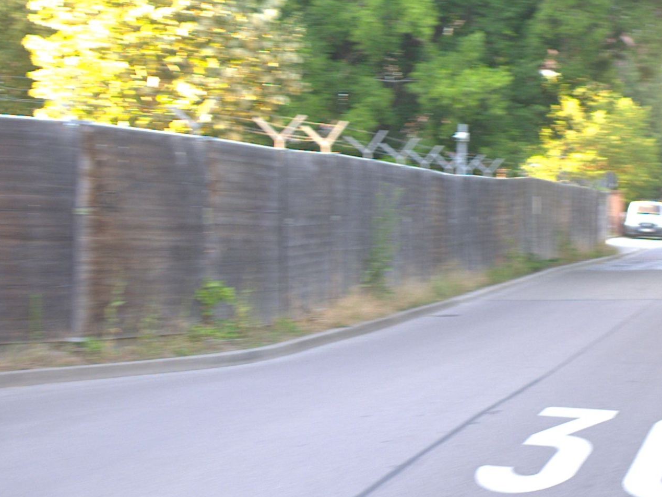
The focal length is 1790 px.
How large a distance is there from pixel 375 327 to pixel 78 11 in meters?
6.60

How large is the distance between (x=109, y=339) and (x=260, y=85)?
8310mm

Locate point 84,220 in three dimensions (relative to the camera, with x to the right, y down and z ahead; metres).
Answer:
(-2.32, -0.26, 16.80)

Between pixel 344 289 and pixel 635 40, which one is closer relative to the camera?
pixel 344 289

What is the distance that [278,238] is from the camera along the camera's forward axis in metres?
20.7

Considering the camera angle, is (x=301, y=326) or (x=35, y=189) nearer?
(x=35, y=189)

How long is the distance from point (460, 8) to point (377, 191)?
2143cm

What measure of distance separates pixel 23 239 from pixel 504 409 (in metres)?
5.21

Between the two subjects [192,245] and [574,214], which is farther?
[574,214]

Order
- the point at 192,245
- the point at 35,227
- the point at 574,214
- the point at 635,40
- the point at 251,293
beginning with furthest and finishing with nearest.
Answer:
the point at 574,214, the point at 635,40, the point at 251,293, the point at 192,245, the point at 35,227

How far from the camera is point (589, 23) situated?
39231 millimetres

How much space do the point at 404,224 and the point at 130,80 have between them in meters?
4.36

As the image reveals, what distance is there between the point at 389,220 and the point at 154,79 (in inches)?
154

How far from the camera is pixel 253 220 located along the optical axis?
19.9 metres

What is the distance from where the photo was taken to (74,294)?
16.7 meters

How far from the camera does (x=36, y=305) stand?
16.4m

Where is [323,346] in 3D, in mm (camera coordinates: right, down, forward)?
(-87, 1105, 20413)

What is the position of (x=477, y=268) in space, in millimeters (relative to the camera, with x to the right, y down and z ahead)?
(2763, 384, 33783)

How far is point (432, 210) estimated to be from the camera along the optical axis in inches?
1151

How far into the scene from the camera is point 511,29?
41.2 m

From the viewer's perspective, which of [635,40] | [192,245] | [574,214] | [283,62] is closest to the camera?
[192,245]

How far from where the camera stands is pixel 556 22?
39.9 m

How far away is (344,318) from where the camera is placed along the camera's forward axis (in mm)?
22423
